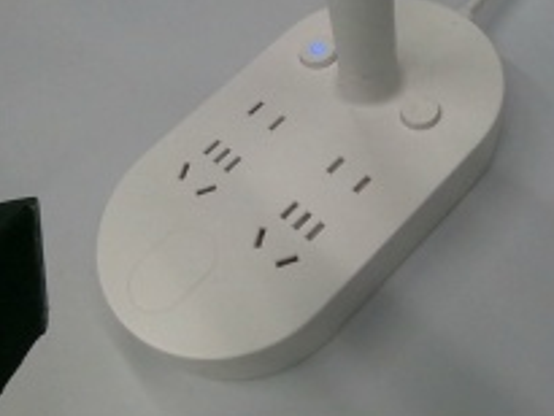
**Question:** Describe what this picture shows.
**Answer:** A white, oval-shaped power strip with several sockets, two round buttons and an upright post sits on a pale grey surface, with a dark object at the left edge.

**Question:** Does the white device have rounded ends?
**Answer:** Yes, it does.

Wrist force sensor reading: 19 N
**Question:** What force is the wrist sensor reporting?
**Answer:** 19 N

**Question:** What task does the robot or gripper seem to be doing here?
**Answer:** Possibly pressing a button or plugging something in

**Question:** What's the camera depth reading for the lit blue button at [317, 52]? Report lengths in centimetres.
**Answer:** 24.1 cm

